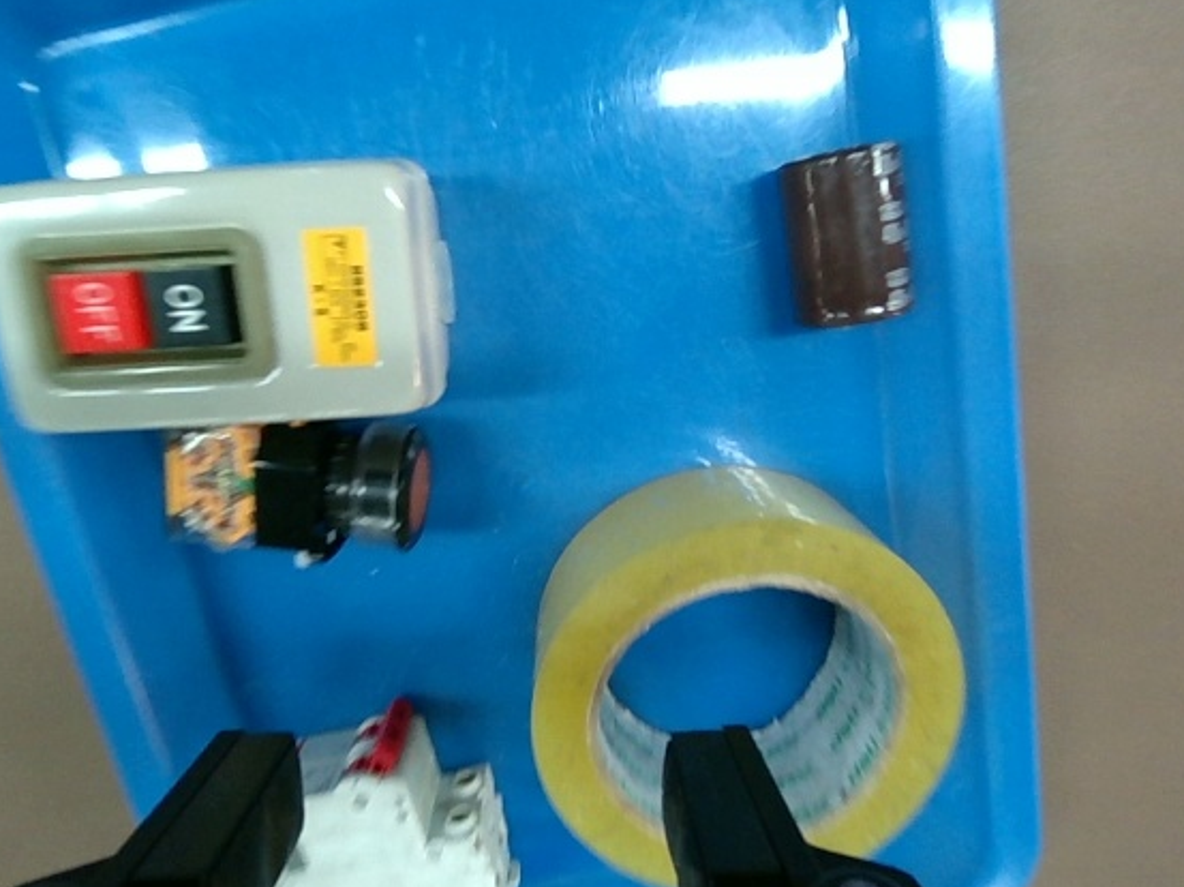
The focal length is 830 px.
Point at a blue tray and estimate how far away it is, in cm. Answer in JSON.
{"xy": [602, 97], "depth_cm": 21.9}
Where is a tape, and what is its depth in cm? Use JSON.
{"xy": [859, 750], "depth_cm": 22.9}
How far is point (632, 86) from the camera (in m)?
0.218
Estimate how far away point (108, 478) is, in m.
0.229
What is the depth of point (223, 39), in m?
0.217
